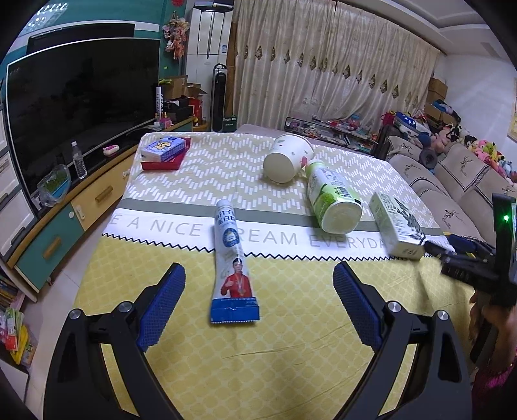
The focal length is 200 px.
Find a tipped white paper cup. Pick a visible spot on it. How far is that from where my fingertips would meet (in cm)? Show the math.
Where the fingertips would meet: at (256, 265), depth ≈ 13.1 cm
Tipped white paper cup: at (286, 158), depth ≈ 28.5 cm
Forward = object depth − fingertip depth = 28.5 − 13.1 = 15.4 cm
Right of the fingertips ≈ 4.4 cm
Down from the fingertips ≈ -11.5 cm
Total distance = √(forward² + right² + down²) = √(15.4² + 4.4² + (-11.5)²) = 19.7 cm
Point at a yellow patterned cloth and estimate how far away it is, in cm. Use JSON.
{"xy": [290, 339], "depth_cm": 13.9}
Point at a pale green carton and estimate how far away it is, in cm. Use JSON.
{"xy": [397, 226], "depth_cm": 22.4}
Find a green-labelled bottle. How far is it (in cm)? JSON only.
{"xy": [332, 197], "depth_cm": 21.1}
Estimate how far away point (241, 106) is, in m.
2.541
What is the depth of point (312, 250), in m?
0.216
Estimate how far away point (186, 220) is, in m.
0.228
